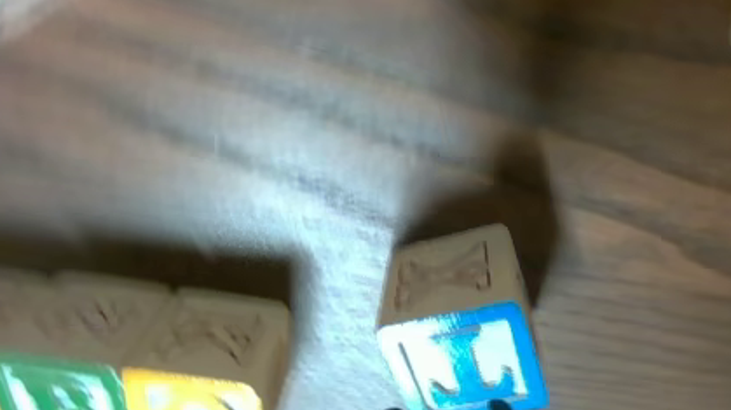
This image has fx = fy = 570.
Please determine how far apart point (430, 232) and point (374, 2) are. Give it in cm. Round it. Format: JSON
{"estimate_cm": 5}
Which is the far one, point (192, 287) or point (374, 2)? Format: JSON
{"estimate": "point (192, 287)"}
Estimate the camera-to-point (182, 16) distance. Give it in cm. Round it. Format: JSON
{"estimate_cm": 12}
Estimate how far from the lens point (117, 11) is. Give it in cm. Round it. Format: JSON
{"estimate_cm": 12}
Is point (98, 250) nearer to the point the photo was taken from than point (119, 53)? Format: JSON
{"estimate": false}
